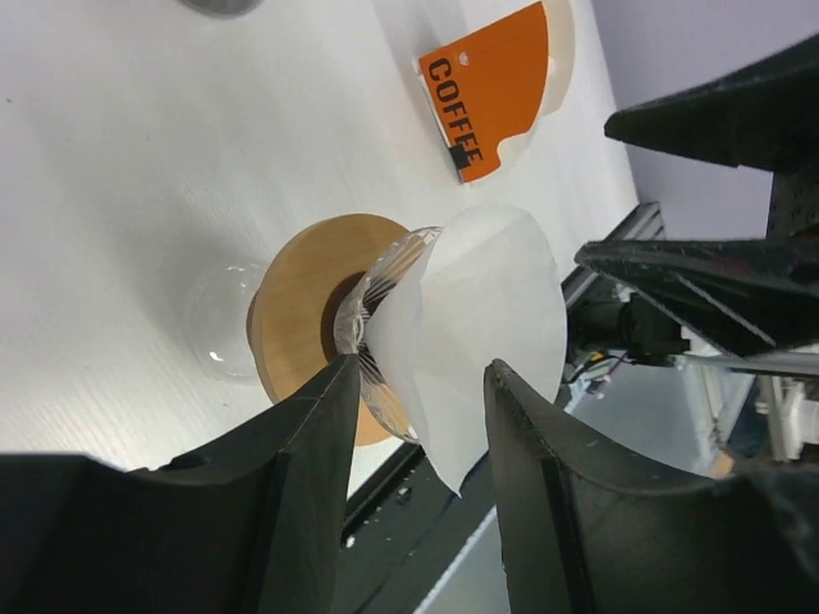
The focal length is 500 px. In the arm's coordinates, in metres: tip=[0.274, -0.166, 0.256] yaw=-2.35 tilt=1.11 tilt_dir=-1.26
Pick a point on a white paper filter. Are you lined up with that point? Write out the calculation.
White paper filter: at (485, 321)
Spot straight below the gripper: (272, 359)
Gap right in the picture ≈ 0.047 m
Gap up in the picture ≈ 0.015 m
Picture right, in the arm's axes = (cos(yaw), sin(yaw)) = (cos(-2.35), sin(-2.35)) = (-0.703, -0.711)
Picture up, in the arm's axes = (-sin(yaw), cos(yaw)) = (0.711, -0.703)
Move = gap right * picture right + gap up * picture up = 0.047 * (-0.703, -0.711) + 0.015 * (0.711, -0.703) = (-0.022, -0.044) m
Goal = tip + move = (0.274, -0.166) + (-0.022, -0.044) = (0.252, -0.210) m
Distance to move = sqrt((-0.022)^2 + (-0.044)^2) = 0.049 m
Lined up (within 0.02 m)? 0.049 >= 0.02, so no
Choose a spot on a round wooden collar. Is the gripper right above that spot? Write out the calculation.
Round wooden collar: at (302, 314)
Spot straight below the gripper: (272, 359)
Gap right in the picture ≈ 0.014 m
Gap up in the picture ≈ 0.020 m
Picture right, in the arm's axes = (cos(yaw), sin(yaw)) = (cos(-2.35), sin(-2.35)) = (-0.703, -0.711)
Picture up, in the arm's axes = (-sin(yaw), cos(yaw)) = (0.711, -0.703)
Move = gap right * picture right + gap up * picture up = 0.014 * (-0.703, -0.711) + 0.020 * (0.711, -0.703) = (0.004, -0.024) m
Goal = tip + move = (0.274, -0.166) + (0.004, -0.024) = (0.278, -0.190) m
Distance to move = sqrt(0.004^2 + (-0.024)^2) = 0.024 m
Lined up (within 0.02 m)? 0.024 >= 0.02, so no
